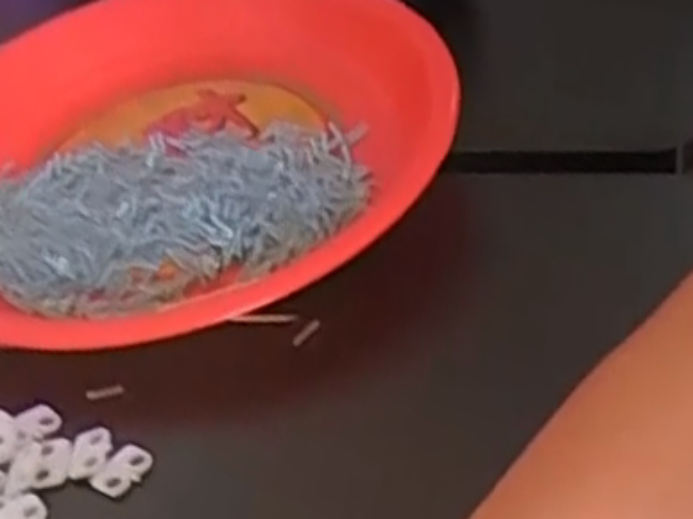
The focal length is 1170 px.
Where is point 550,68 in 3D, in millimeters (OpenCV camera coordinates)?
(109, -102, 616)

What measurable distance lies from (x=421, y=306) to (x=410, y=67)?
97mm

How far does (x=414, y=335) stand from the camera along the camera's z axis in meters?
0.477

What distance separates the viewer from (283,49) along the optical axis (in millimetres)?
499

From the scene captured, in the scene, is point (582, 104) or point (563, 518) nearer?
point (563, 518)

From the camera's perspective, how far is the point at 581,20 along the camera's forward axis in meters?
0.584

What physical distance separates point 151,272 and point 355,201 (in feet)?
0.261

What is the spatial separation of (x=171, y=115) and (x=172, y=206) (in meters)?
0.071

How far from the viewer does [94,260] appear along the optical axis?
44.1 centimetres

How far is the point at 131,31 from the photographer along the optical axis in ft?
1.726

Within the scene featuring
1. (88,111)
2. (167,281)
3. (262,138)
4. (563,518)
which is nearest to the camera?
(563,518)

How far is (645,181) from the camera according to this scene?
0.453m

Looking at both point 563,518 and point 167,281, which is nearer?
point 563,518

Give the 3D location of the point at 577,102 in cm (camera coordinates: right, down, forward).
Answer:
(12.5, -8.5, 62.1)

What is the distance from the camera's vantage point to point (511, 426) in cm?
49.1

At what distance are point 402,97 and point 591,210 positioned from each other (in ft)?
0.289

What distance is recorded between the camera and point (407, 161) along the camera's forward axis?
1.424 ft

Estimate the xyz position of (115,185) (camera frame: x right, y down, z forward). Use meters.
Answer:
(-0.091, -0.030, 0.470)

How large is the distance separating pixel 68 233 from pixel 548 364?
0.199m

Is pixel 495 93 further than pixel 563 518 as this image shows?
Yes

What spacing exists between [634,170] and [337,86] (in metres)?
0.128

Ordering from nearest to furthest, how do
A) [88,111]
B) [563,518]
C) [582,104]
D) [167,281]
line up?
1. [563,518]
2. [167,281]
3. [88,111]
4. [582,104]

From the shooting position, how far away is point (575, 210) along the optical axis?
1.512 feet
